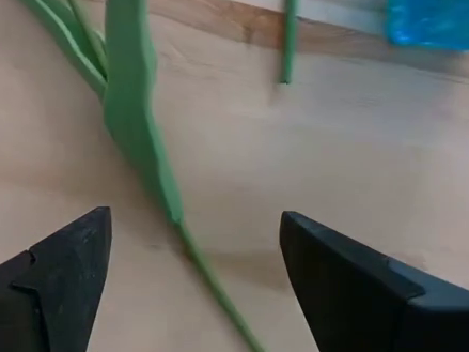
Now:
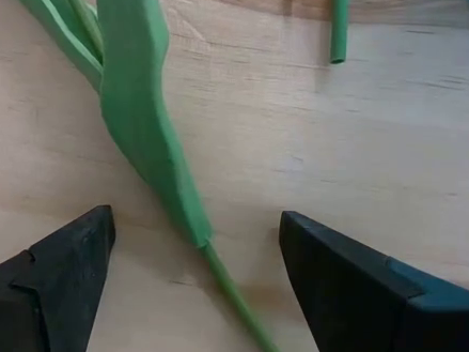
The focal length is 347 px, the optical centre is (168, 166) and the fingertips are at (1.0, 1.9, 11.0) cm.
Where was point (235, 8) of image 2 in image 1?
[208, 34]
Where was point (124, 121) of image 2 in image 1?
[120, 125]
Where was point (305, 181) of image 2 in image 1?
[258, 173]
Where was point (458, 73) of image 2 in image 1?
[380, 95]
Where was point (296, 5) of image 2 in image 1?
[256, 36]
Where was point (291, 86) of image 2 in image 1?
[250, 99]
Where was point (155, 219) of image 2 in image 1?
[138, 194]
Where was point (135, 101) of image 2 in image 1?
[130, 110]
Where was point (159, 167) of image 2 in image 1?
[146, 162]
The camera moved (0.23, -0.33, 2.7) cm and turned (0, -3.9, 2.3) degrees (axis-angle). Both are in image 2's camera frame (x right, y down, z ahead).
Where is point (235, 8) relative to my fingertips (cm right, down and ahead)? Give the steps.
In image 1: (208, 34)
Lens distortion: small
Corrected for the turn = (208, 34) rotated by (0, 3.9, -2.3) degrees = (227, 31)
Shift in y = 31 − 8 = 23 px
Pixels from centre = 31 − 166 = -135 px
Depth = (focal length × move down − pixels from centre × move ahead) ÷ shift = (347 × (-0.33) − (-135) × 2.7) ÷ 23 = (-114.51 − (-364.5)) ÷ 23 = 249.99 ÷ 23 = 10.9 cm
Right of the camera = (x − centre x) × depth ÷ focal length = (235 − 168) × 10.9 ÷ 347 = 2.1 cm
Down from the camera = (y − centre y) × depth ÷ focal length = (8 − 166) × 10.9 ÷ 347 = -5.0 cm
Offset = (right, down, depth) − fingertips = (2.1, -5.0, 10.9) − (1.0, 1.9, 11.0) = (1.1, -6.9, -0.1) cm
If I closed now, would that point be between the fingertips? no
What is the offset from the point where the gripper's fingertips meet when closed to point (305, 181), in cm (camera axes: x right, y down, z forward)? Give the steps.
In image 1: (258, 173)
Lens distortion: small
Corrected for the turn = (258, 173) rotated by (0, 3.9, -2.3) degrees = (284, 169)
Shift in x = 284 − 305 = -21 px
Pixels from centre = 284 − 168 = 116 px
Depth = (focal length × move right − pixels from centre × move ahead) ÷ shift = (347 × 0.23 − 116 × 2.7) ÷ (-21) = (79.81 − 313.2) ÷ (-21) = -233.39 ÷ (-21) = 11.1 cm
Right of the camera = (x − centre x) × depth ÷ focal length = (305 − 168) × 11.1 ÷ 347 = 4.4 cm
Down from the camera = (y − centre y) × depth ÷ focal length = (181 − 166) × 11.1 ÷ 347 = 0.5 cm
Offset = (right, down, depth) − fingertips = (4.4, 0.5, 11.1) − (1.0, 1.9, 11.0) = (3.4, -1.4, 0.1) cm
If I closed now, would that point be between the fingertips? maybe
